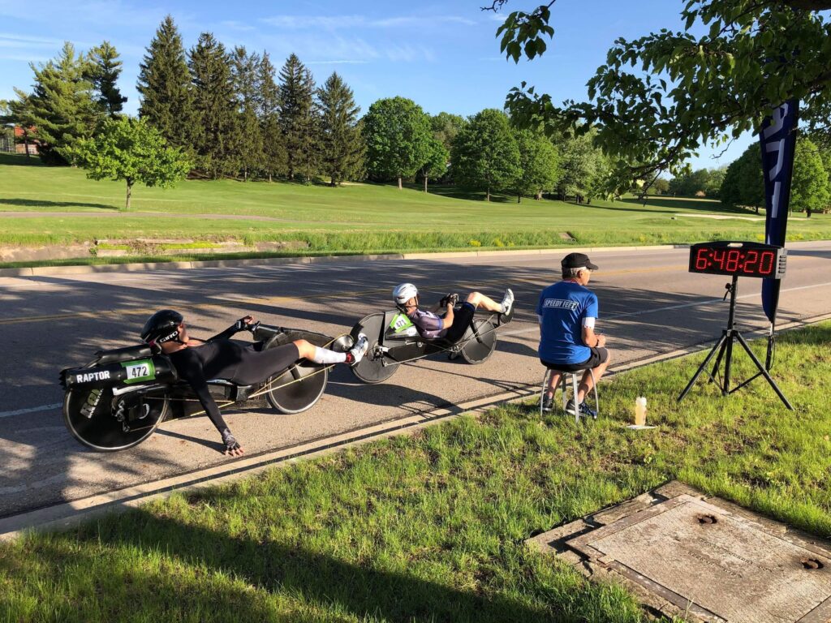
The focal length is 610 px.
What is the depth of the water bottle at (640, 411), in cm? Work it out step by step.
Edges: (640, 396), (640, 426)
Physical size ≈ 26.7 cm
Size in pixels = 426 − 396 = 30 px
Depth = focal length × physical size / size in pixels = 610 × 26.7 / 30 = 542.9 cm
